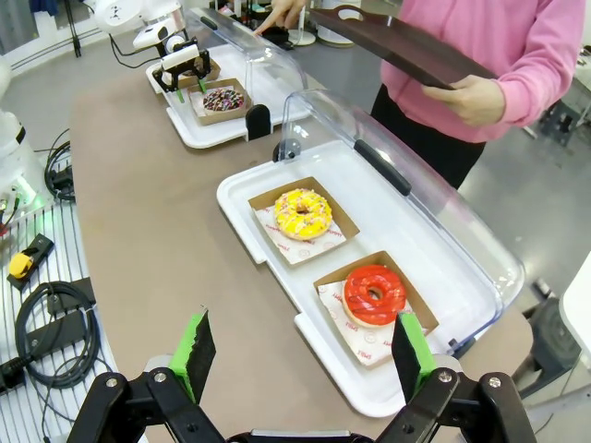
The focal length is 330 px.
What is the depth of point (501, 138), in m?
2.369
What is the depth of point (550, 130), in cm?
258.1
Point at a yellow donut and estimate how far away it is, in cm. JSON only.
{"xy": [302, 211], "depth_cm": 54.1}
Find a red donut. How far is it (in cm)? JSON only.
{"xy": [374, 294], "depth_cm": 46.0}
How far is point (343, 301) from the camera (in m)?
0.451
